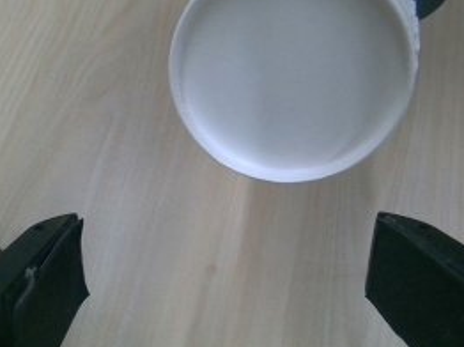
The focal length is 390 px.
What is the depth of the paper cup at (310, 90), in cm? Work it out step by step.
Real size ≈ 5.7 cm
Edges: (172, 90), (411, 90)
Size in pixels = 411 - 172 = 239 px
Depth = focal length × real size / size in pixels = 390 × 5.7 / 239 = 9.3 cm
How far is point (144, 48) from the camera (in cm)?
25.7
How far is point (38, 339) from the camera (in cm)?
7.4
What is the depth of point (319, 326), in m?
0.195
